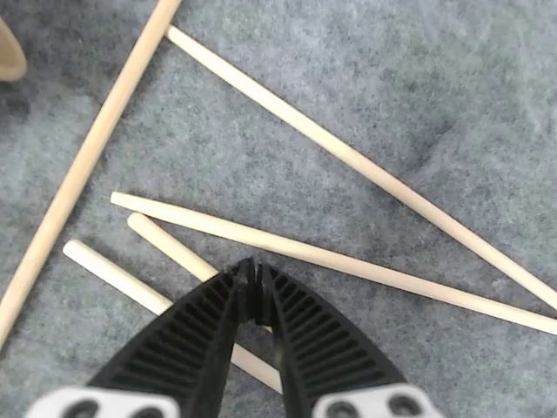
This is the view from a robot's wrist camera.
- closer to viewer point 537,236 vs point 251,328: point 251,328
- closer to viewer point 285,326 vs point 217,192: point 285,326
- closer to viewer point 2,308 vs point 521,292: point 2,308
